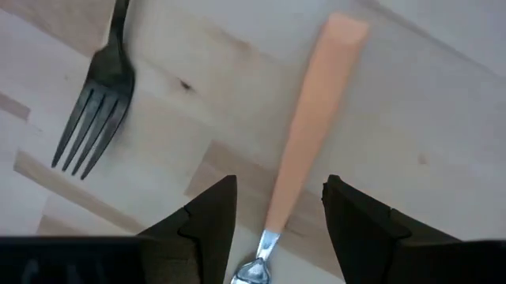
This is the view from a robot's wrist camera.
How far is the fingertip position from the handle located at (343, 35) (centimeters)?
7.3 cm
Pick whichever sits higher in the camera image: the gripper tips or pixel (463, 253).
the gripper tips
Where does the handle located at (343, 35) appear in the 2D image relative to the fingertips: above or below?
above
